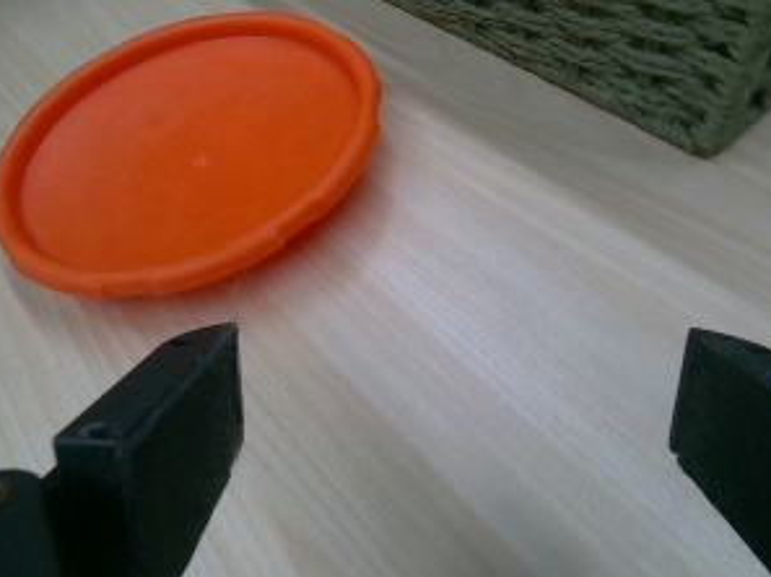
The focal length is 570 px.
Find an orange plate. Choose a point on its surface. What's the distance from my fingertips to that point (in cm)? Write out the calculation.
Where the fingertips would meet: pixel (446, 344), depth: about 11.2 cm
Orange plate: pixel (185, 152), depth: about 22.8 cm
Forward = object depth - fingertip depth = 22.8 - 11.2 = 11.6 cm
Right of the fingertips: about -9.6 cm
Down from the fingertips: about -7.1 cm
Distance = sqrt(forward^2 + right^2 + down^2) = sqrt(11.6^2 + (-9.6)^2 + (-7.1)^2) = 16.6 cm
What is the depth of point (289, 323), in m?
0.18
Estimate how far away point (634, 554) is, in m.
0.13
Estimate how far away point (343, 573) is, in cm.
14.1
